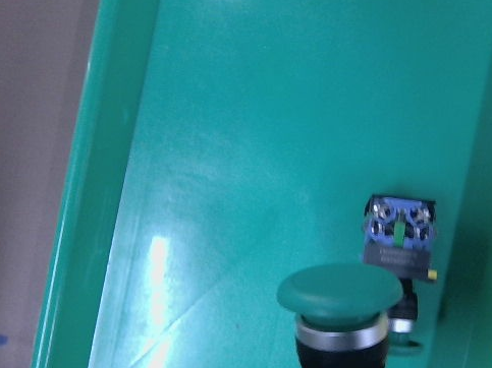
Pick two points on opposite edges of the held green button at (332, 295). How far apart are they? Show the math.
True size ≈ 3.9 cm
Opposite edges: (276, 297), (401, 293)
Size in pixels = √((401 - 276)² + (297 - 293)²) = 125 px
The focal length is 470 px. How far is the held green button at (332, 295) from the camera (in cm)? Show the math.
Distance from the camera = focal length · true size / size in pixels = 470 · 3.9 / 125 = 14.7 cm
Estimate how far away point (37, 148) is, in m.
0.284
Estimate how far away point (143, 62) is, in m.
0.272
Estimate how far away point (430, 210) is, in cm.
23.7
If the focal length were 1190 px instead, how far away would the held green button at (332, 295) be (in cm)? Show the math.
Distance from the camera = focal length · true size / size in pixels = 1190 · 3.9 / 125 = 37.1 cm
